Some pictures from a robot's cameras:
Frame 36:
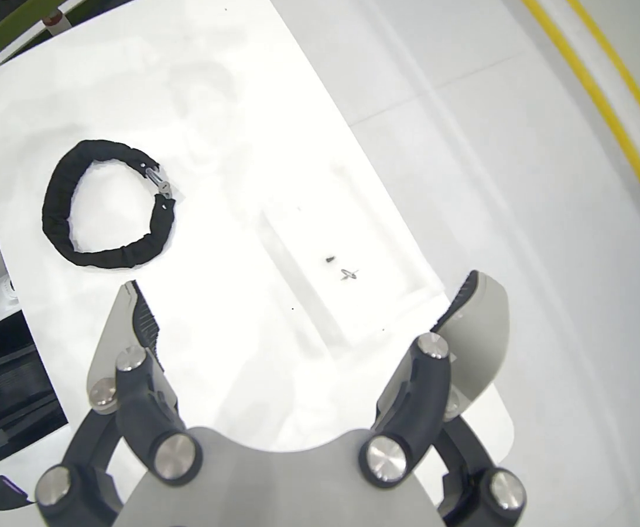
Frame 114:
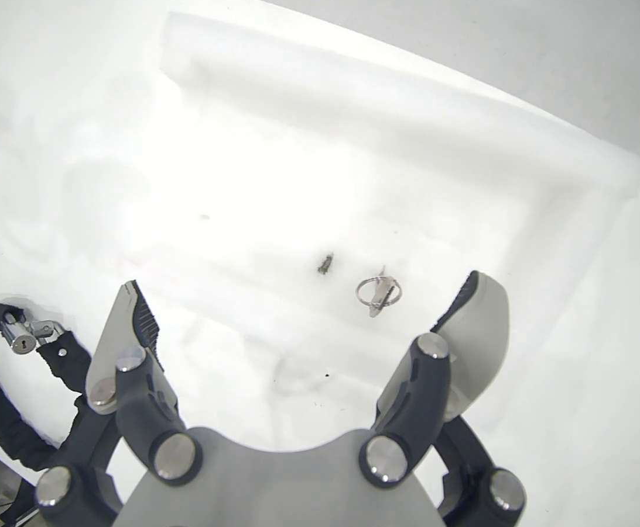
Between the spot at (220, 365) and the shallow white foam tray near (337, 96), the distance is 22 cm.
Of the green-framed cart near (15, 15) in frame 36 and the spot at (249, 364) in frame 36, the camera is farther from the green-framed cart near (15, 15) in frame 36.
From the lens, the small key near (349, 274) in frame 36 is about 43 cm away.
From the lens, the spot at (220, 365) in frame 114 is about 23 cm away.
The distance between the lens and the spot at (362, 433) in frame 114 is 6 cm.
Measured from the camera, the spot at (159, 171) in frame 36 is 41 cm away.
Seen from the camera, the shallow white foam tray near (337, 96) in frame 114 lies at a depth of 15 cm.
